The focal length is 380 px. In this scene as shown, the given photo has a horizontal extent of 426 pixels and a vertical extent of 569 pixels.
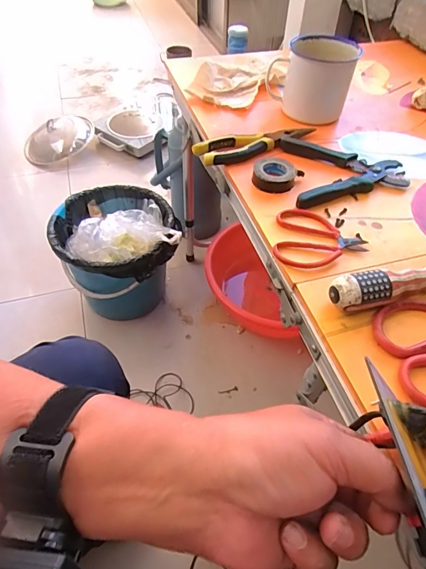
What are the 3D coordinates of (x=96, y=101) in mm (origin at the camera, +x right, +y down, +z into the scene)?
(-544, -856, 1761)

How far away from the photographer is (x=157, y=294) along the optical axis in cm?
101.4

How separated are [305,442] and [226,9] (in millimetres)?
2503

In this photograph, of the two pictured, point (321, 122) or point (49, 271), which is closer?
point (321, 122)

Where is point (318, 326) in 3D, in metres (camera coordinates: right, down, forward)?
(0.100, 0.040, 0.363)

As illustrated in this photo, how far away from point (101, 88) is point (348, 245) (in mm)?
1837

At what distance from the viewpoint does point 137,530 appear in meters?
0.195

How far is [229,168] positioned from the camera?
0.519 m

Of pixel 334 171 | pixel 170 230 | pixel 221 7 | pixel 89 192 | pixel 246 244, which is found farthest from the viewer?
pixel 221 7

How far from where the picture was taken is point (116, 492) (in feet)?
0.642

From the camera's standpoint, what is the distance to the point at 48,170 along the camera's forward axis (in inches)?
56.70

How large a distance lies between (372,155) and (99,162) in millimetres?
1198

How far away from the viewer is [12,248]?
1.176 m

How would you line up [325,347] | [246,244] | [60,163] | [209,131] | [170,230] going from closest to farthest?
[325,347], [209,131], [170,230], [246,244], [60,163]

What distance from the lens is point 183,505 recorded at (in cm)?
19.1

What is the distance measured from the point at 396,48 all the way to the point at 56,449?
3.082ft

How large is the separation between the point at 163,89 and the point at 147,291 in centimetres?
124.9

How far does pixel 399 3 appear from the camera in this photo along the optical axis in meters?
0.776

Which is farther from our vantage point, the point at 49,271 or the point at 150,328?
the point at 49,271

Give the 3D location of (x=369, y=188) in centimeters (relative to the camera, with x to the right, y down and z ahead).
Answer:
(19.8, -12.1, 48.2)

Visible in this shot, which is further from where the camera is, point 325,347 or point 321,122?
point 321,122

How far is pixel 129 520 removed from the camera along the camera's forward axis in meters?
0.194

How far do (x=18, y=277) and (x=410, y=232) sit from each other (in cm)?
103.9
